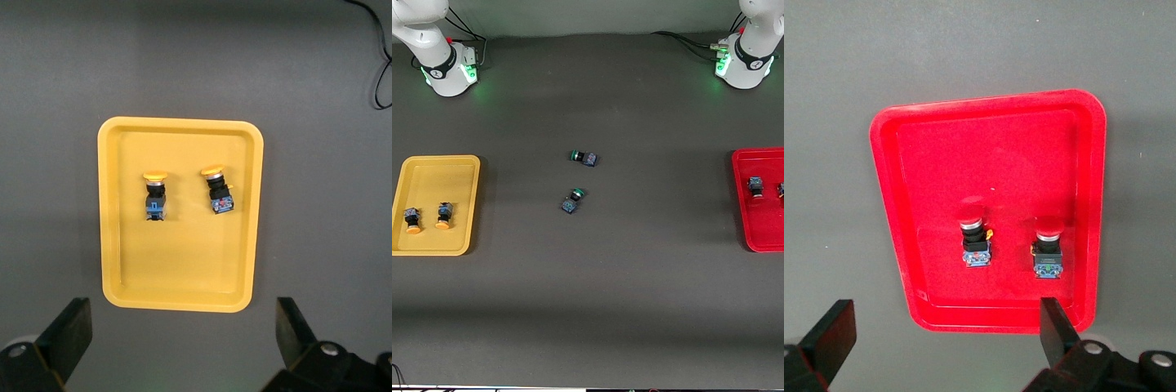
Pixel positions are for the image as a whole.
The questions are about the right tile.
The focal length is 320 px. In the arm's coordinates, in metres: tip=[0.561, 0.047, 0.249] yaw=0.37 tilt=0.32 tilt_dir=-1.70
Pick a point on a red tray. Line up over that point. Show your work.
Red tray: at (983, 155)
Where the gripper would land: (991, 175)
Gap right in the image ≈ -0.011 m
Gap up in the image ≈ 0.027 m
Image right, in the arm's axes = (cos(yaw), sin(yaw)) = (cos(0.37), sin(0.37)) = (0.932, 0.362)
Image up, in the arm's axes = (-sin(yaw), cos(yaw)) = (-0.362, 0.932)
Move = gap right × image right + gap up × image up = -0.011 × (0.932, 0.362) + 0.027 × (-0.362, 0.932) = (-0.020, 0.021) m
Goal = tip + move = (0.561, 0.047) + (-0.020, 0.021) = (0.541, 0.068) m
Length of the move = √((-0.020)² + 0.021²) = 0.029 m
Lined up to begin with (within 0.02 m)? 0.029 ≥ 0.02, so no
